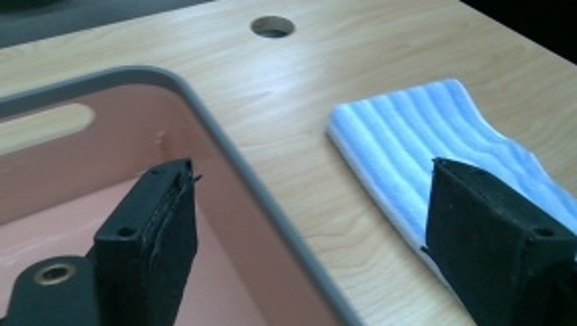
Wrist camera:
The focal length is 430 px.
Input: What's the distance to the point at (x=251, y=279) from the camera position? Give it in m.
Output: 0.246 metres
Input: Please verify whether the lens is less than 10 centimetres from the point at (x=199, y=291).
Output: Nope
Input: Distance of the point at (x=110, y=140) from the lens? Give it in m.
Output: 0.282 metres
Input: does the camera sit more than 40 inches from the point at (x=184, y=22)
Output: Nope
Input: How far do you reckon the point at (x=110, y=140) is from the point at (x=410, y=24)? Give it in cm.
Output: 37.2 centimetres
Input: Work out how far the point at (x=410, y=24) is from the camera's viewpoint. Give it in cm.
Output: 50.6 centimetres
